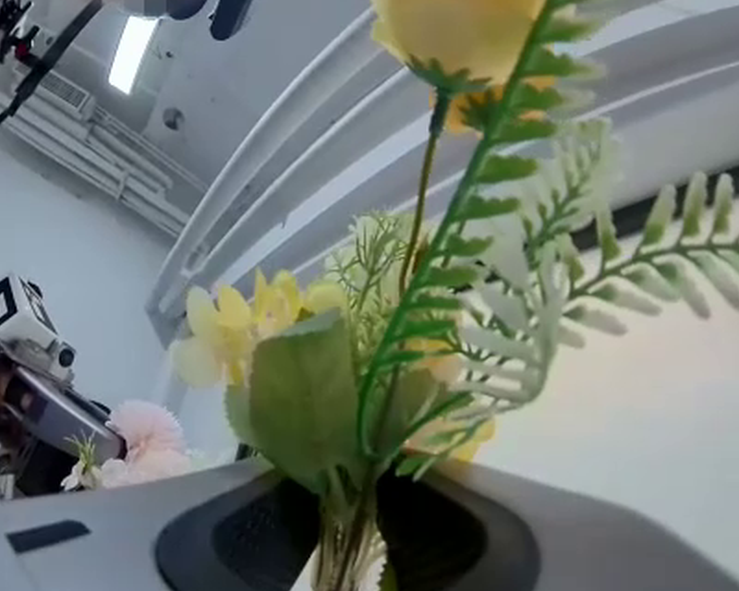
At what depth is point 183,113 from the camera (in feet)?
5.51

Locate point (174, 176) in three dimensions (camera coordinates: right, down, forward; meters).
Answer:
(-1.727, -1.112, 2.088)

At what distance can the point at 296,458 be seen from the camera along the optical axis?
0.266ft

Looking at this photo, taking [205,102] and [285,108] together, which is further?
[205,102]

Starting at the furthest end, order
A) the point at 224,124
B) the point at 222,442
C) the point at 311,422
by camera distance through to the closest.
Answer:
1. the point at 224,124
2. the point at 222,442
3. the point at 311,422

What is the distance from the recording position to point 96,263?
1750 millimetres

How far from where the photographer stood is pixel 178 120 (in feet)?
5.31

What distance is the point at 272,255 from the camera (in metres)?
1.37

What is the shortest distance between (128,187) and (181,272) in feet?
3.71

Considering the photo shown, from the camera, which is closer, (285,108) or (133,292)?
(285,108)

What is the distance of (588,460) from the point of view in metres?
0.54

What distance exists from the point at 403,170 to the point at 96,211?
2.70 meters

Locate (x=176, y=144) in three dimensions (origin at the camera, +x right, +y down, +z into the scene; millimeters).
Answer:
(-1600, -1315, 1910)

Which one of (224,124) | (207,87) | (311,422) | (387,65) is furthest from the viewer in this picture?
(224,124)

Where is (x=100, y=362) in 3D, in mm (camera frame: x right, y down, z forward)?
(-2125, 508, 1605)

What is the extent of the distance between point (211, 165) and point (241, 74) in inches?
33.82

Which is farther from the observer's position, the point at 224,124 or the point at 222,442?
the point at 224,124

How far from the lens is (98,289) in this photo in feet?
5.67

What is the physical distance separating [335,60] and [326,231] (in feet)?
2.23

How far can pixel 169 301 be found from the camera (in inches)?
76.03

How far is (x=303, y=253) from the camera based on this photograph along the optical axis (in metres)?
1.32

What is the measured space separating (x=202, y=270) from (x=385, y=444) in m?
1.73

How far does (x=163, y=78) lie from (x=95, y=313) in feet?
6.27
